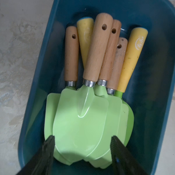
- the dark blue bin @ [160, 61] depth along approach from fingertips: 79 millimeters.
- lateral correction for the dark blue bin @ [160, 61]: Right.
